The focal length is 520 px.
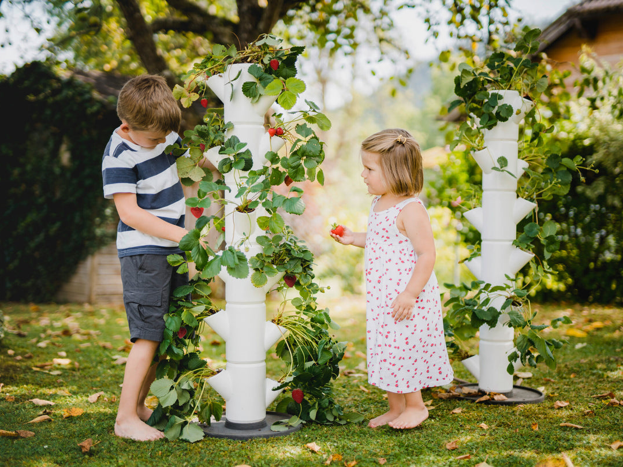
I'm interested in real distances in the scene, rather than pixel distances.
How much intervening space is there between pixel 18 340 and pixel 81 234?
2.88 m

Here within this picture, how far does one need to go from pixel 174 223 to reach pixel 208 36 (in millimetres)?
4056

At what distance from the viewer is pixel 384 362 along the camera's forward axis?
228 cm

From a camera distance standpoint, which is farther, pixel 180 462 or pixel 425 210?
pixel 425 210

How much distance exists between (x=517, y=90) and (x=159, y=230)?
1.93 metres

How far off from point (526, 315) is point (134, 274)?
6.28 ft

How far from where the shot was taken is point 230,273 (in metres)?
1.95

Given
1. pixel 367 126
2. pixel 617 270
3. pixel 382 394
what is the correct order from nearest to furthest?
pixel 382 394 < pixel 617 270 < pixel 367 126

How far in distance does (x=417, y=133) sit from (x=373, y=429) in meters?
39.7

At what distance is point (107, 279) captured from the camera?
22.8ft

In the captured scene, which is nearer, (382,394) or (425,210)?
(425,210)

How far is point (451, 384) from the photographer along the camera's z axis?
3018 mm

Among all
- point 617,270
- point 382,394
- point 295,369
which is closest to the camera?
point 295,369

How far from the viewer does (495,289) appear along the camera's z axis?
2.61 metres

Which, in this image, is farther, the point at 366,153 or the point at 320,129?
the point at 366,153

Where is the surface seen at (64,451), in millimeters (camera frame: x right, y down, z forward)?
(-945, 833, 1992)

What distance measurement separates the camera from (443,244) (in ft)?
25.4

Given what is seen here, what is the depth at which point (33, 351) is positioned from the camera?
3832 mm

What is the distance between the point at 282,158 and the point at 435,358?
3.70 feet

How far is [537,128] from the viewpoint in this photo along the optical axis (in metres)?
2.78

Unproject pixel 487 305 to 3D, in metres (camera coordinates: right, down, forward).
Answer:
(0.91, 0.37, 2.66)

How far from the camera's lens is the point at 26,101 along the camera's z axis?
7055 millimetres

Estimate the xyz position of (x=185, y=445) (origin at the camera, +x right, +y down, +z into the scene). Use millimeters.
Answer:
(-499, 839, 2050)
